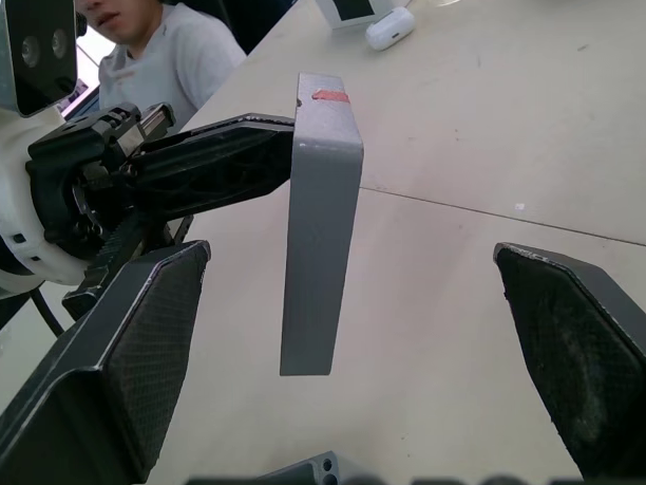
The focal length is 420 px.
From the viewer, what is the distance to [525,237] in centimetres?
22.7

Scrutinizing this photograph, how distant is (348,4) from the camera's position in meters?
0.485

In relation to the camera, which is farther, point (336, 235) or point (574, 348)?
point (336, 235)

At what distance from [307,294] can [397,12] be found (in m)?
0.423

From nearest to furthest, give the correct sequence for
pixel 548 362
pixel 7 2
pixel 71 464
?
pixel 71 464
pixel 548 362
pixel 7 2

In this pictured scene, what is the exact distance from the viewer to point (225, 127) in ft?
0.461

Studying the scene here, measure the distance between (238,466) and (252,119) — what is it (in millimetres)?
197

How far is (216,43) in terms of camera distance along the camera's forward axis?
32.51 inches

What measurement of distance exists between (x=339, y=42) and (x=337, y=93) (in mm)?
445

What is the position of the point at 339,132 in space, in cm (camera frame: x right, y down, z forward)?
(0.4, -2.5, 9.4)

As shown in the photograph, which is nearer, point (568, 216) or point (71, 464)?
point (71, 464)

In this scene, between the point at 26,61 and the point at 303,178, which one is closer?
the point at 303,178

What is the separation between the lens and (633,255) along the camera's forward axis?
0.193m

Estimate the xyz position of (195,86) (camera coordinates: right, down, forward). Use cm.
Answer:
(-26.0, -32.0, 83.7)

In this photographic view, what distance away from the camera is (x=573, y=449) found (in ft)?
0.232

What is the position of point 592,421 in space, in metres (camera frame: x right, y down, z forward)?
(0.044, 0.029, 0.066)

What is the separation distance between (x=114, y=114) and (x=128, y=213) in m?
0.037

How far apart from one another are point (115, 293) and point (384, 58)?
1.421ft

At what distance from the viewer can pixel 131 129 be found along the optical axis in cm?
15.5

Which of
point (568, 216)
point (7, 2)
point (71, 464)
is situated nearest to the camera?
point (71, 464)

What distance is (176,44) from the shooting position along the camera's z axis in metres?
0.818

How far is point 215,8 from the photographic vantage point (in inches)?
33.70

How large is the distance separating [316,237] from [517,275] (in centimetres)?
4.6
